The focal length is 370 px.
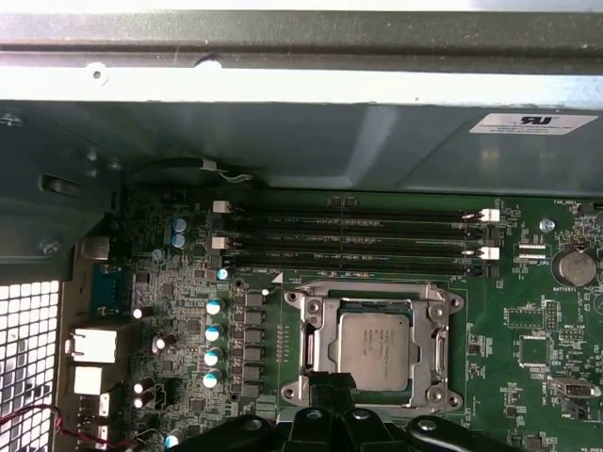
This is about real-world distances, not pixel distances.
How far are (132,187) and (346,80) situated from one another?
0.624ft

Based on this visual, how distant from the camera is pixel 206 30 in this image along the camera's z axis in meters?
0.073

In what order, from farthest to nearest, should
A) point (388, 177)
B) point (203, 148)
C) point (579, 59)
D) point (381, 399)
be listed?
point (381, 399) → point (388, 177) → point (203, 148) → point (579, 59)

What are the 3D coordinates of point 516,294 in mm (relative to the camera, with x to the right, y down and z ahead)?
(124, 37, 213)

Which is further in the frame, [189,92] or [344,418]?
[344,418]

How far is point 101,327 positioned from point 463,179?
201 mm

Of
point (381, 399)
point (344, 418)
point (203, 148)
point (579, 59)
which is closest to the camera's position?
point (579, 59)

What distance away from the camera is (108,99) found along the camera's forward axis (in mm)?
75

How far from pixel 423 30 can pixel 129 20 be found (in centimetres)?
5.8

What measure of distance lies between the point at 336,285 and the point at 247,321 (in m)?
0.055

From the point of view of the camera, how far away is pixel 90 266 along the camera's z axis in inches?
8.25

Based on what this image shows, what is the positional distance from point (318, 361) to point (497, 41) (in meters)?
0.178

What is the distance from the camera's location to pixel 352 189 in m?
0.219

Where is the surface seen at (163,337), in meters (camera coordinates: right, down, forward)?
(-0.079, 0.061, 0.211)

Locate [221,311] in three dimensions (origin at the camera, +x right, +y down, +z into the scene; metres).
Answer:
(-0.047, 0.047, 0.218)

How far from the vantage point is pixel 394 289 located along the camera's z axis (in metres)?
0.215

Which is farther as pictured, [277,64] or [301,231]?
[301,231]

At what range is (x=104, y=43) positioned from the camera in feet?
0.244

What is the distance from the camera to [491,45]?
0.070 meters

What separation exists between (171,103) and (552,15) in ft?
0.249

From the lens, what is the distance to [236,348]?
217 mm

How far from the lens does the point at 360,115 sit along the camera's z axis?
0.113m

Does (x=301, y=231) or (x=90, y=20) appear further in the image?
(x=301, y=231)
